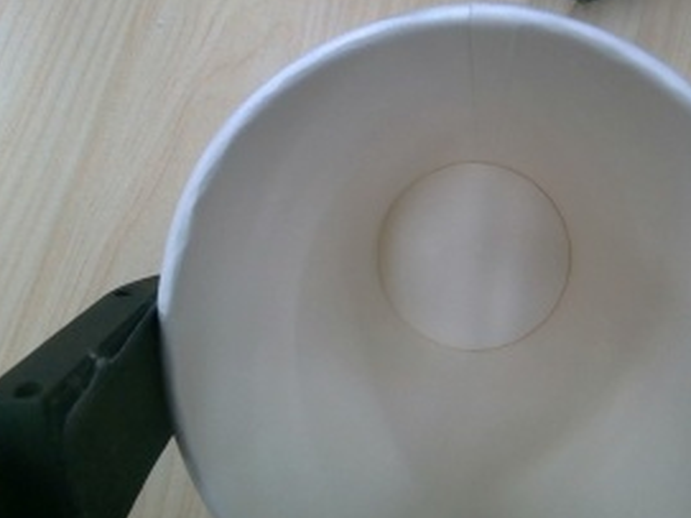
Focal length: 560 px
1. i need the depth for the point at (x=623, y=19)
about 20.0 centimeters
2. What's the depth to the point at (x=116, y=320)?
about 7.5 centimeters
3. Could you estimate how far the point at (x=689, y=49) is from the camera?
about 19.7 centimeters
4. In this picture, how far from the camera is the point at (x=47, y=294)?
about 20.1 centimeters
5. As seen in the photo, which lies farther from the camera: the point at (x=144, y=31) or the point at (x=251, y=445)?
the point at (x=144, y=31)
